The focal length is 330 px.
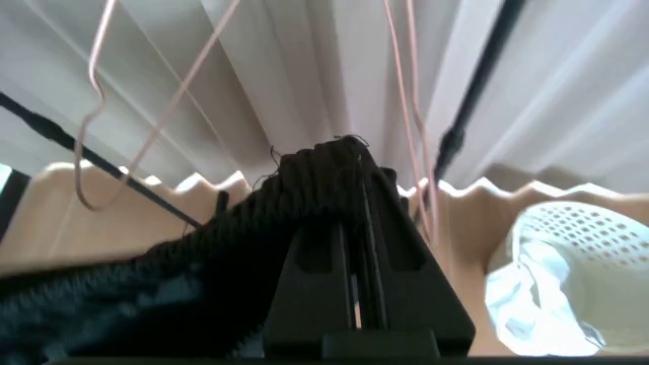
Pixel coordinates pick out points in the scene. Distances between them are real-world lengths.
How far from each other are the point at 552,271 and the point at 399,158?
0.649m

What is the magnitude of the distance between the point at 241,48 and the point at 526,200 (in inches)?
46.68

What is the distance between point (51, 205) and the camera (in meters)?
1.530

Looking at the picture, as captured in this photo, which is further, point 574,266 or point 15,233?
point 15,233

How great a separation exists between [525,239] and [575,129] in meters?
0.453

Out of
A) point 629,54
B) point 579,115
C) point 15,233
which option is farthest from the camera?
point 15,233

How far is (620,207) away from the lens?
4.058 ft

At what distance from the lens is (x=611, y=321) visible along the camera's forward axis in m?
0.902

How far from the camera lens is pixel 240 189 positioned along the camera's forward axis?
142.6 cm

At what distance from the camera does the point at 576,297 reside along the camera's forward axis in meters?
1.044

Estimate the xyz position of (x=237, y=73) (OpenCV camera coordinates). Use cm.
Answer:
(-19.5, -25.1, 74.4)

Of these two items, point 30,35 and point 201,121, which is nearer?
point 30,35

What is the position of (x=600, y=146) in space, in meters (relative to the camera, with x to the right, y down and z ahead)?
(0.804, -0.109, 0.944)

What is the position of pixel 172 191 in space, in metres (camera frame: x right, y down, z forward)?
(-0.681, 0.032, 1.476)

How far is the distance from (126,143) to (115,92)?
0.988 ft

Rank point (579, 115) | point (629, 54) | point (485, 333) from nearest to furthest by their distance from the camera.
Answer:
point (629, 54)
point (579, 115)
point (485, 333)

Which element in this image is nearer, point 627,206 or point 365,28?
point 365,28

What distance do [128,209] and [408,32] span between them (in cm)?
140.3

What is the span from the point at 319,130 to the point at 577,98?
25.59 inches

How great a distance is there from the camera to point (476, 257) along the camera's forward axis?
1223mm

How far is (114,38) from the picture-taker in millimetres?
693

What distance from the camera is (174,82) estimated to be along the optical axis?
2.648ft

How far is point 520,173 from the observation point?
44.98 inches
